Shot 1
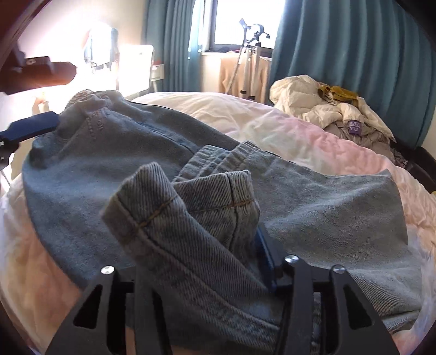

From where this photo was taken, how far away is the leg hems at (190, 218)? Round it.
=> Approximately 8 cm
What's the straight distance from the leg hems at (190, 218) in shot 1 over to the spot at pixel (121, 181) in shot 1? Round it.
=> Approximately 12 cm
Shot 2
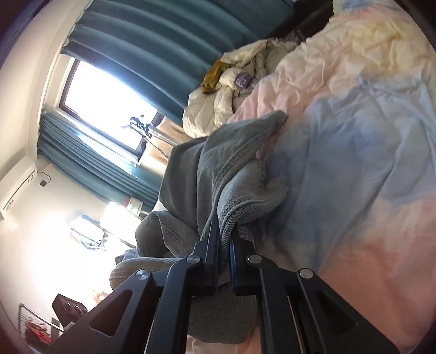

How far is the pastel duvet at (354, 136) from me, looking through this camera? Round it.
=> Approximately 17 cm
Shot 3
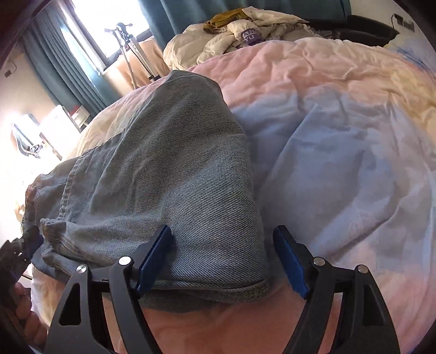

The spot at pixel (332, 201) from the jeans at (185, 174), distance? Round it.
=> Approximately 12 cm
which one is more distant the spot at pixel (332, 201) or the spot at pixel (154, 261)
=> The spot at pixel (332, 201)
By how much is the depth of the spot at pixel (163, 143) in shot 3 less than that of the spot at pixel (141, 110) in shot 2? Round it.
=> 130 cm
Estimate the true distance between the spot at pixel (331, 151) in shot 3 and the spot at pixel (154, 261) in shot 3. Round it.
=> Approximately 17 cm
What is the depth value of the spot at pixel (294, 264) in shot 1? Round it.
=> Approximately 7 cm
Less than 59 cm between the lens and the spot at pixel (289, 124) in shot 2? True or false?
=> True
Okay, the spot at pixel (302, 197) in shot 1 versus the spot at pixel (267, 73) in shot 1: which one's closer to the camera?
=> The spot at pixel (302, 197) in shot 1
